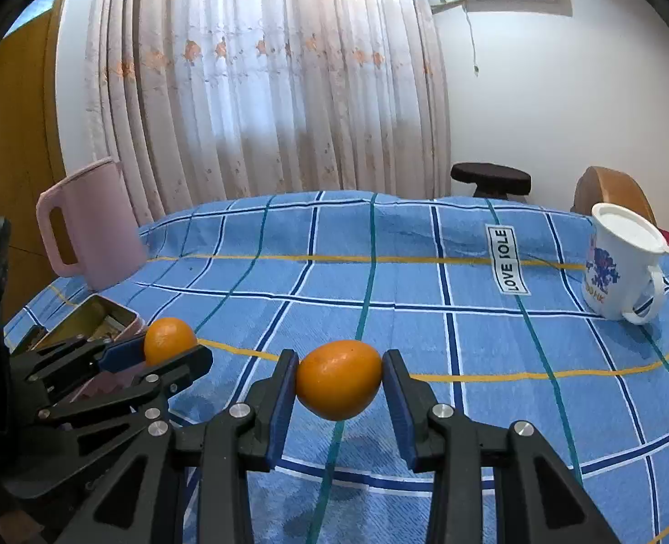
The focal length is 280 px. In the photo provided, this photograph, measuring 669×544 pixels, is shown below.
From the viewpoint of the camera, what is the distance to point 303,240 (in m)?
0.355

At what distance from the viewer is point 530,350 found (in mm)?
176

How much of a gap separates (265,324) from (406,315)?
0.127 m

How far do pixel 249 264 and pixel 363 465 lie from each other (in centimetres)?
28.4

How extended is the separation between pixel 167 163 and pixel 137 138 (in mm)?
169

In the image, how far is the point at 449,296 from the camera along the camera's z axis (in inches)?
9.86

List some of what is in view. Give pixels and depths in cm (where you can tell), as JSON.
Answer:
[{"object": "white printed mug", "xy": [621, 262]}, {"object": "dark stool", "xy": [492, 176], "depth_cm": 156.3}, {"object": "pink jug", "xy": [90, 226]}, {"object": "tin", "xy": [87, 318]}]

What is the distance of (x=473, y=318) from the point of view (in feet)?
0.723

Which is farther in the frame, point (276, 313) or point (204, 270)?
point (204, 270)

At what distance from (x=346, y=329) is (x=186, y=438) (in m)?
0.176

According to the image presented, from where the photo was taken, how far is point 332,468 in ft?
0.422

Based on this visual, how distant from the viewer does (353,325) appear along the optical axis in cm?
23.4

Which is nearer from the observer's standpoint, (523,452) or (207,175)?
(523,452)

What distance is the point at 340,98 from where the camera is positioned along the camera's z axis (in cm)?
128.3

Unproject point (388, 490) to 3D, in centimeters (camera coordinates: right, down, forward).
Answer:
(2.8, 11.5, 11.2)

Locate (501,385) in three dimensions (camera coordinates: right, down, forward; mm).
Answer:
(115, 77, 155)

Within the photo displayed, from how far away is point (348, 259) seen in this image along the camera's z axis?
0.329m

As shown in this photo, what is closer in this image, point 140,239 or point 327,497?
point 327,497
